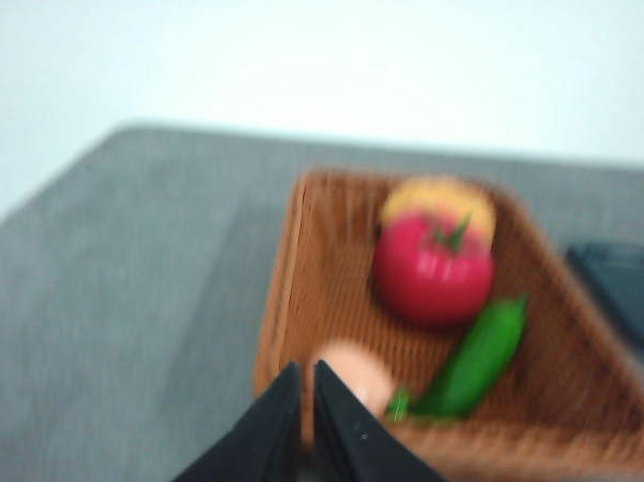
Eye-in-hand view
After a quarter turn clockwise of the image, which of the green pepper near (477, 360) or the orange fruit near (439, 198) lies closer to the right edge?
Answer: the orange fruit
To bring the orange fruit near (439, 198) and the gripper together by moving only the gripper, which way should it go in the camera view: right or left?
Answer: right
